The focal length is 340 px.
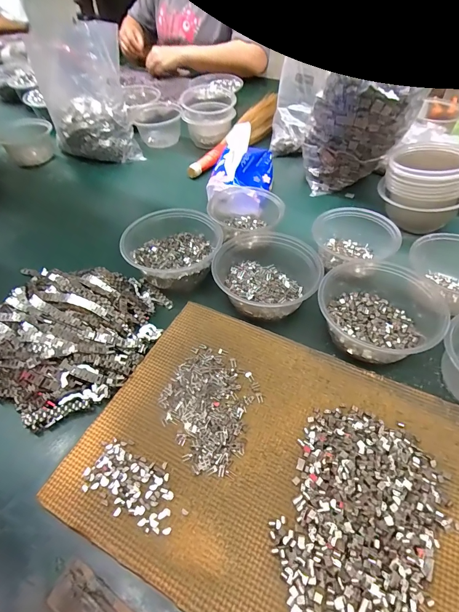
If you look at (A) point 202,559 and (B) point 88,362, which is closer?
(A) point 202,559

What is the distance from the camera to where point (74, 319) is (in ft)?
1.280

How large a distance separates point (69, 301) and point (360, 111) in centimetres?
49.4

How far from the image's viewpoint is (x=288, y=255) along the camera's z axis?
0.494m

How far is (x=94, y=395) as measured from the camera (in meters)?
0.367

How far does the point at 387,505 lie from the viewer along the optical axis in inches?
11.00

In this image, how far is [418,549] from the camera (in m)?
0.269

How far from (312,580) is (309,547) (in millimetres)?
21

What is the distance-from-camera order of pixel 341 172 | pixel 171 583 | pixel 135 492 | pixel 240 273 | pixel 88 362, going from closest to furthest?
1. pixel 171 583
2. pixel 135 492
3. pixel 88 362
4. pixel 240 273
5. pixel 341 172

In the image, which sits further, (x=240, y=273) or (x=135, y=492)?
(x=240, y=273)

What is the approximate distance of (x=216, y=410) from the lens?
351 mm

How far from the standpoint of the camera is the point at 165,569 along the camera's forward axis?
10.59 inches

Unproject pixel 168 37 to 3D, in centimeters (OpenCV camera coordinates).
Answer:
(-18.2, -80.5, 102.7)

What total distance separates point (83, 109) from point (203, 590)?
2.461 ft

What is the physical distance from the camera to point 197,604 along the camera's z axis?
255 mm

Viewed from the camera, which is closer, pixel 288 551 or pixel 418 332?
pixel 288 551

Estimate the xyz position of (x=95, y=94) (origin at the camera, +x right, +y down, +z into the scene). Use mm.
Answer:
(-250, -394, 637)

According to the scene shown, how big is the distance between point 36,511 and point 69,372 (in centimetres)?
12.8

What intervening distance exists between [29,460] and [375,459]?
0.323 m

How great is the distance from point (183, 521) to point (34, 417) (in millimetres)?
184

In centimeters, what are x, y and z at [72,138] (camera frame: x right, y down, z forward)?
(-30.4, -32.3, 66.0)

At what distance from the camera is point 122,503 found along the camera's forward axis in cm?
29.7

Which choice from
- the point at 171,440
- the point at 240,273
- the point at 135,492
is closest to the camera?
the point at 135,492
